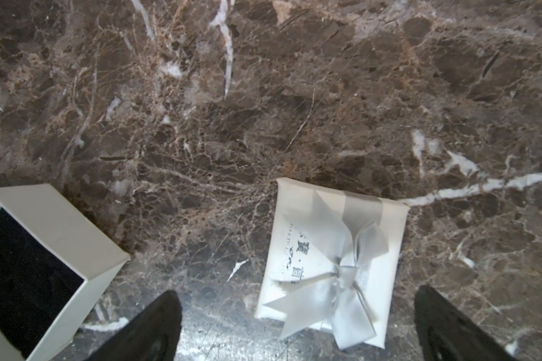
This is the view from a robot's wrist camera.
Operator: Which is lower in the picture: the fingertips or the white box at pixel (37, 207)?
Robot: the fingertips
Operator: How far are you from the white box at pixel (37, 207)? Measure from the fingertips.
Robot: 6.4 in
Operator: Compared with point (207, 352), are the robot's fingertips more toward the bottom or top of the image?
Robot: top
